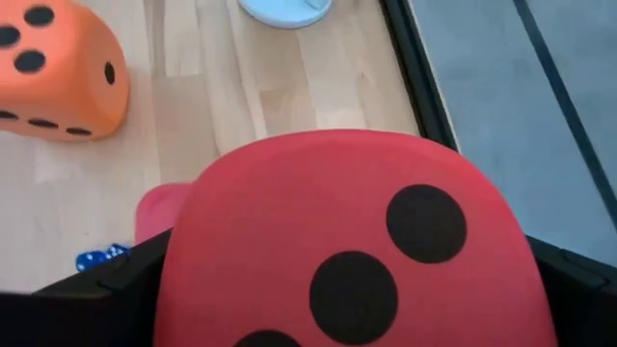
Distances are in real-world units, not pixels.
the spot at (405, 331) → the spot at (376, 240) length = 2 cm
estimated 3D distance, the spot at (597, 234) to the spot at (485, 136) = 58 cm
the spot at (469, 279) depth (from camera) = 6 cm
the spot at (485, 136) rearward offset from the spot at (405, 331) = 122 cm
